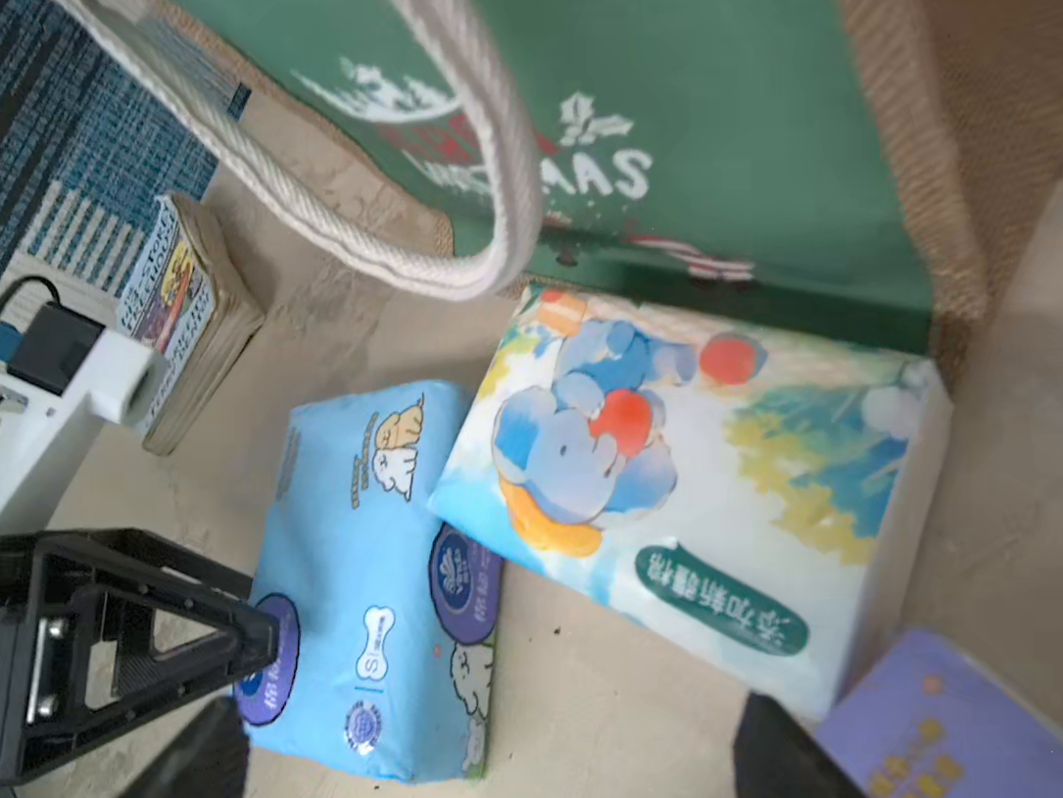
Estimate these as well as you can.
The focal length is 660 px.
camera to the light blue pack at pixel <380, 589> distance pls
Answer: 0.245 meters.
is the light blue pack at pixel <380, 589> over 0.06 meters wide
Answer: Yes.
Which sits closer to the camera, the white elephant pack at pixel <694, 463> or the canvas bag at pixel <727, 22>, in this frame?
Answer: The canvas bag.
